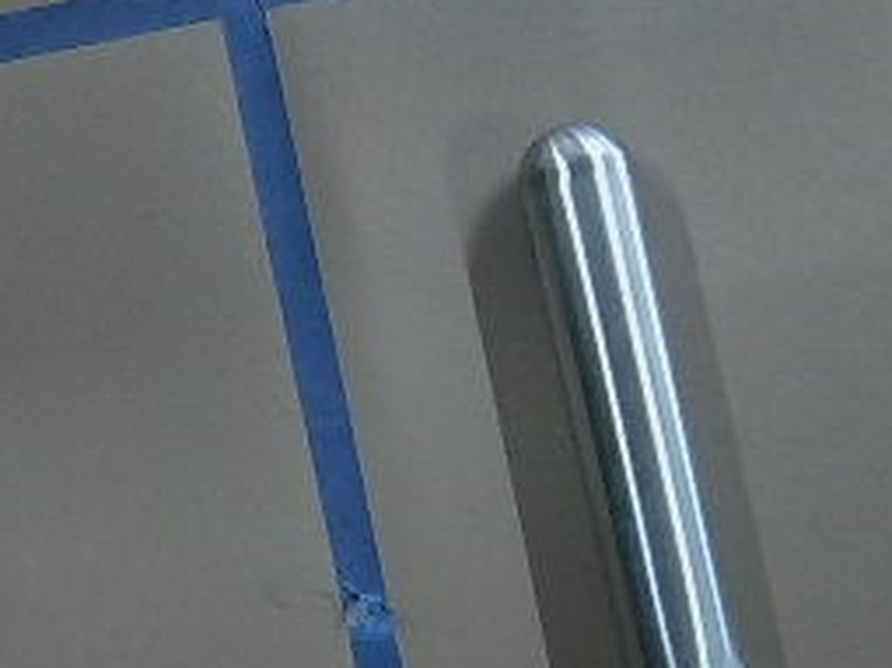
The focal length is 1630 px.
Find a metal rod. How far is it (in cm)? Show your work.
Pixel: (582, 201)
Endpoints: (618, 552), (706, 531)
Span in pixels = √((706 - 618)² + (552 - 531)²) = 90 px
Physical span ≈ 1.8 cm
Depth = focal length · physical span / span in pixels = 1630 · 1.8 / 90 = 32.6 cm
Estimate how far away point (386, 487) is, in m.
0.347
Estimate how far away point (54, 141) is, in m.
0.341
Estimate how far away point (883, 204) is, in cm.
34.7
